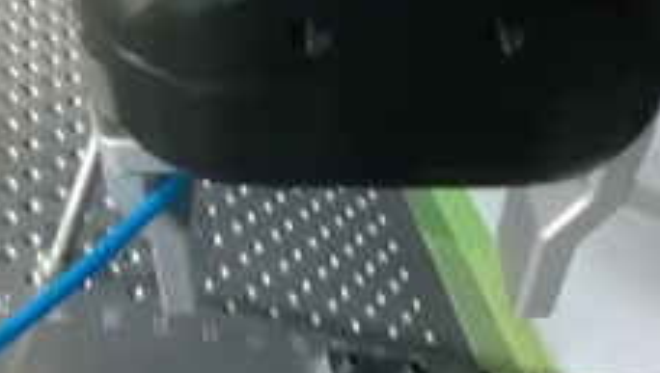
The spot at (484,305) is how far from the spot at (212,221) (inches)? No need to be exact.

It's about 6 in.

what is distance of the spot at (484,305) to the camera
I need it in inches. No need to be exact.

Looks like 17 in.

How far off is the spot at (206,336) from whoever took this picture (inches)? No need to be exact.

13 in, roughly.

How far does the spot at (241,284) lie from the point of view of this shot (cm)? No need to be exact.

The camera is 37 cm from the spot at (241,284).

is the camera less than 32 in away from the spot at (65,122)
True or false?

True.

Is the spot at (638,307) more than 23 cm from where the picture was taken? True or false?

True.

